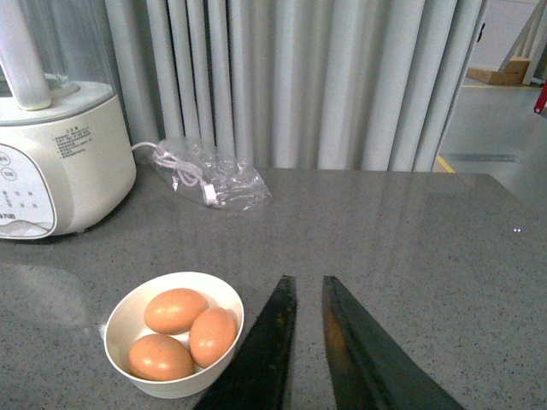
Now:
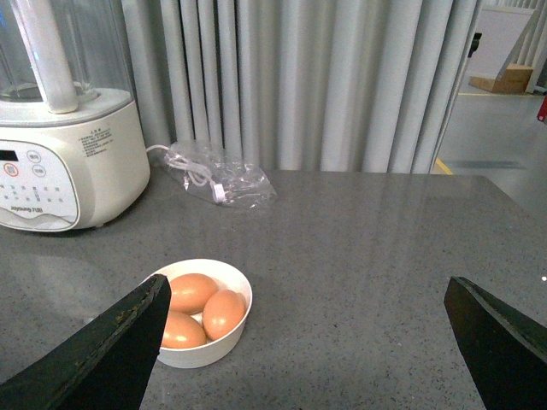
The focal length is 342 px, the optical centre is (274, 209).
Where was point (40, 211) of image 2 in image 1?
[13, 217]
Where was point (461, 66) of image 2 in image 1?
[467, 58]
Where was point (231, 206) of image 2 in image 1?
[222, 208]
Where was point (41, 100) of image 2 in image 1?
[10, 95]
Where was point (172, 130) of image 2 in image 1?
[160, 126]
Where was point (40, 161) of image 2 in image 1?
[9, 164]
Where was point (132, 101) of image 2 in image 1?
[113, 96]
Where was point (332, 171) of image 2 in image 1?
[329, 169]
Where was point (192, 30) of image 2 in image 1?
[180, 18]
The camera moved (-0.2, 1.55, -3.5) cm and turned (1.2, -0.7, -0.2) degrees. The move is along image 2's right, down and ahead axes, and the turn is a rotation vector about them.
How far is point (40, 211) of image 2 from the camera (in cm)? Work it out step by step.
Same point in image 1: (13, 217)
Lens distortion: small
Corrected for the turn = (13, 217) rotated by (-1.2, 0.7, 0.2) degrees = (19, 223)
Shift in x = 19 − 40 = -21 px
Pixels from centre = 19 − 274 = -255 px
Depth = (focal length × move right − pixels from centre × move ahead) / shift = (342 × (-0.2) − (-255) × (-3.5)) / (-21) = (-68.4 − 892.5) / (-21) = -960.9 / (-21) = 45.8 cm
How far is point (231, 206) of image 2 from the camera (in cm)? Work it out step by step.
Same point in image 1: (222, 208)
Lens distortion: small
Corrected for the turn = (222, 208) rotated by (-1.2, 0.7, 0.2) degrees = (226, 215)
Shift in y = 215 − 206 = 9 px, too small to triangulate
Depth by eye ≈ 58.1 cm
